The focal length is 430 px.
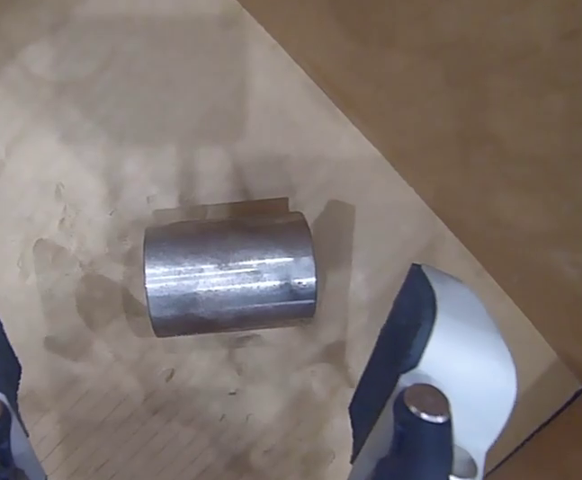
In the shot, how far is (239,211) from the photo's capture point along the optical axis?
0.525ft

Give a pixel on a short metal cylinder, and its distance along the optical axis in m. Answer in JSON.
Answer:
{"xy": [229, 271], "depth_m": 0.128}

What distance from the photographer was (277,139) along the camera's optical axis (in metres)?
0.160

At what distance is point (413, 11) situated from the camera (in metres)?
0.091

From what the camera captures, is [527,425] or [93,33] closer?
[93,33]

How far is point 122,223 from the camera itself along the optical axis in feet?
0.502

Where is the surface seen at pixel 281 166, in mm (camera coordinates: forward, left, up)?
(161, 5, 24)

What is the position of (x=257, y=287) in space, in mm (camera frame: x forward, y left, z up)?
(130, 11, -16)

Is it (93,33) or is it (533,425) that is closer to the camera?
(93,33)

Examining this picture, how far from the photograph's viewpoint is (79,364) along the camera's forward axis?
0.516ft

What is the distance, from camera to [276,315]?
0.134m

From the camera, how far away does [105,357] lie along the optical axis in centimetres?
15.9

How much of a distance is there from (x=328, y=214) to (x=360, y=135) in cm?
3.1

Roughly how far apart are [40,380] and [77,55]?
0.407 feet

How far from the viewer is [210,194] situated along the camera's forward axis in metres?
0.158

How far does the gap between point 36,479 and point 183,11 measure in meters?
0.145

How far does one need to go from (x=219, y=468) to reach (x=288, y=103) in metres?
0.147
